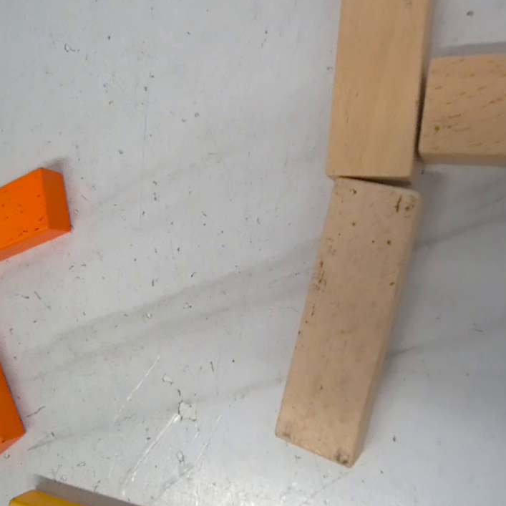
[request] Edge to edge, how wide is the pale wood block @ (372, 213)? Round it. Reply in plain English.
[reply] The width of the pale wood block @ (372, 213) is 3 cm.
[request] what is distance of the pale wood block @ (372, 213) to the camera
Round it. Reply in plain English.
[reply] Looking through the camera, the pale wood block @ (372, 213) is about 16 cm away.
